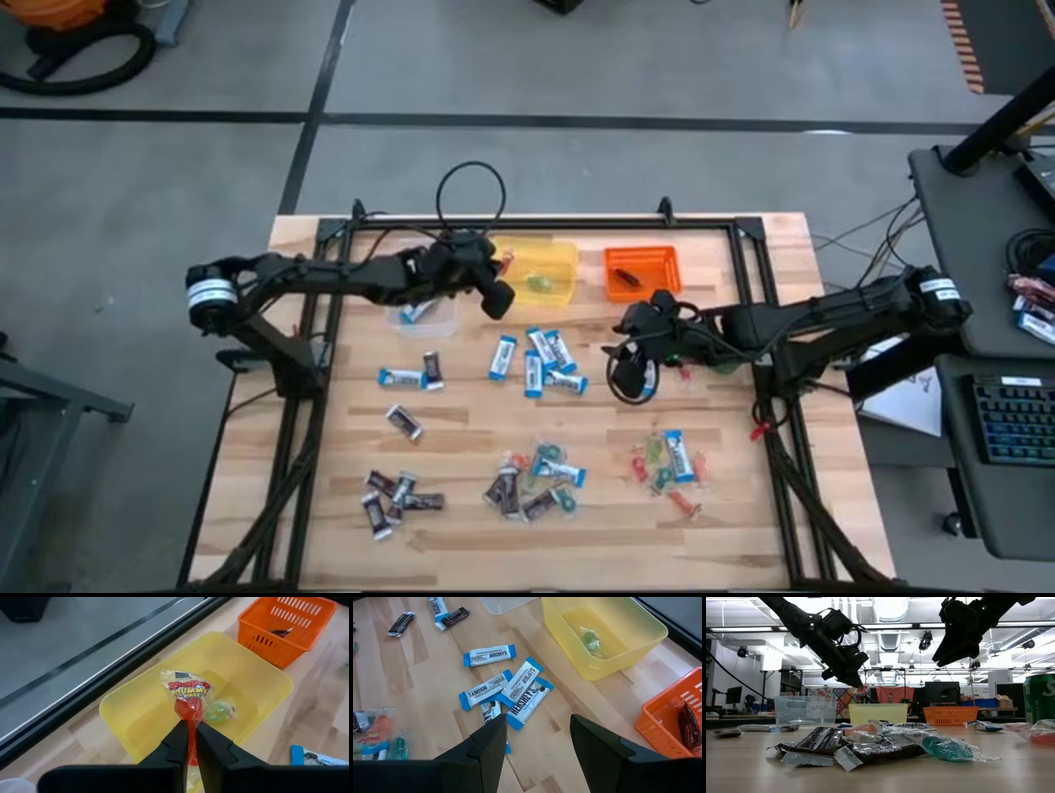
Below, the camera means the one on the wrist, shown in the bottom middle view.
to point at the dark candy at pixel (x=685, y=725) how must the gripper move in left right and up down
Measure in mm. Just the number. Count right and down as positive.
+203, +66
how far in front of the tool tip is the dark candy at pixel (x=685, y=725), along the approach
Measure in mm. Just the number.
111
